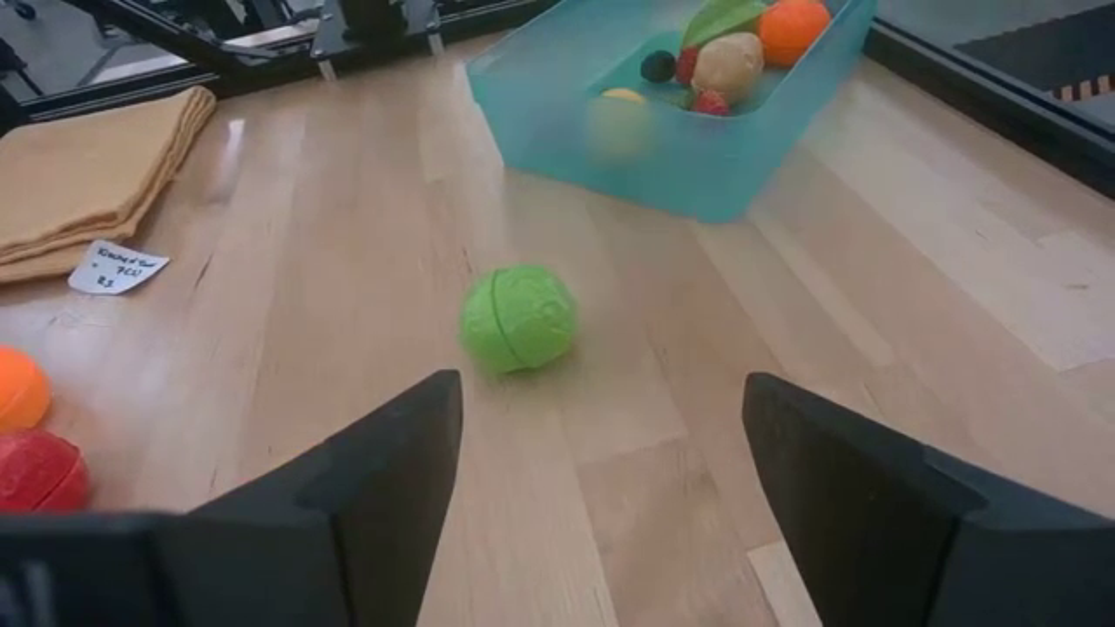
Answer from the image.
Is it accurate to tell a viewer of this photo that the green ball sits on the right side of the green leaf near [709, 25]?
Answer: no
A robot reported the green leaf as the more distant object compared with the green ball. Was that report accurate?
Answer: yes
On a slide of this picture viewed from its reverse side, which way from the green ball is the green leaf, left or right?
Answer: left
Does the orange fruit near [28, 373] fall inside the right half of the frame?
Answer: no
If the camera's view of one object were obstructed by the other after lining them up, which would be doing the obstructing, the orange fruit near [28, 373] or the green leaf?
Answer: the orange fruit
